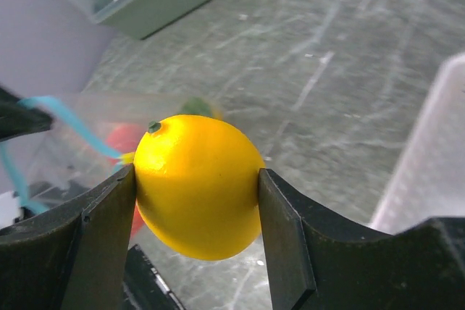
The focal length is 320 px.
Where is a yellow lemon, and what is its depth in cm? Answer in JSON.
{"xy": [198, 163], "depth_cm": 13.1}
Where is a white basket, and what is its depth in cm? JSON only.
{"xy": [453, 179], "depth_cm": 33.0}
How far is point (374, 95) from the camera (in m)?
0.397
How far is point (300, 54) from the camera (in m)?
0.470
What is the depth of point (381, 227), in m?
0.301
